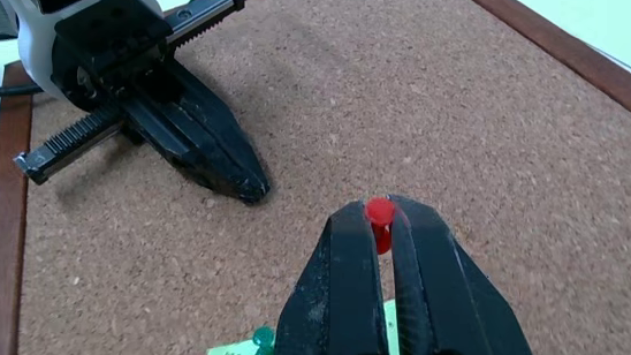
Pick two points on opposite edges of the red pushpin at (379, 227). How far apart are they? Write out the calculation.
Real size ~ 1.2 cm
Opposite edges: (379, 197), (379, 254)
Size in the image = 254 - 197 = 57 px
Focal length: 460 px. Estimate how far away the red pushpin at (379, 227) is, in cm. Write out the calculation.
Distance = focal length * real size / size in the image = 460 * 1.2 / 57 = 9.7 cm
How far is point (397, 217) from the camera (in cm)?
8.9
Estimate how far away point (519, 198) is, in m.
0.174
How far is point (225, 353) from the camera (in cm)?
14.9
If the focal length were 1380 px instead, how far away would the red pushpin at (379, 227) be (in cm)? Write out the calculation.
Distance = focal length * real size / size in the image = 1380 * 1.2 / 57 = 29.1 cm
